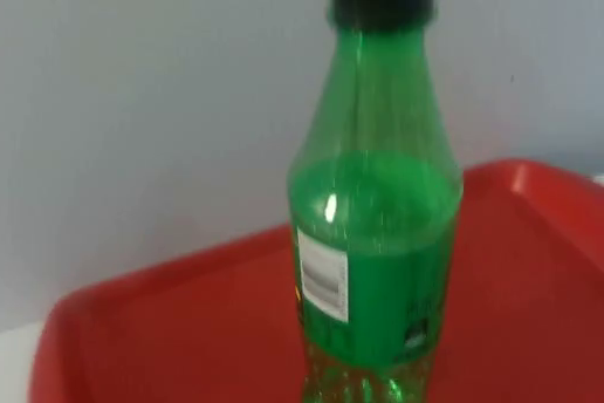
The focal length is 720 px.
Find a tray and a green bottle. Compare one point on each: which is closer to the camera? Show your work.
Tray: pixel (165, 356), depth ≈ 43.1 cm
Green bottle: pixel (376, 188), depth ≈ 24.1 cm
Depths: 24.1 < 43.1
Answer: green bottle
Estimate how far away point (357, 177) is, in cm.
24.0
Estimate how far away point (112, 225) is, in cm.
43.0
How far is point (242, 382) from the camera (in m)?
0.41
